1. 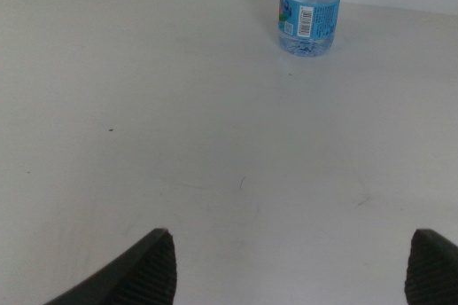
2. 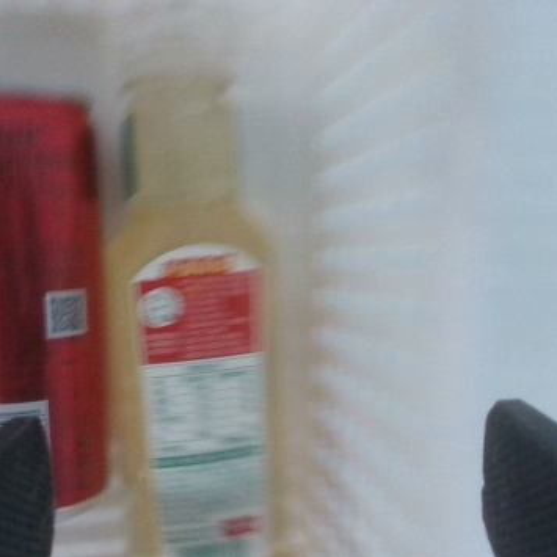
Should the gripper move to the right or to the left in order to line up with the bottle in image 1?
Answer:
Right.
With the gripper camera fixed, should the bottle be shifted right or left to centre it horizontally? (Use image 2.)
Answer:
Right.
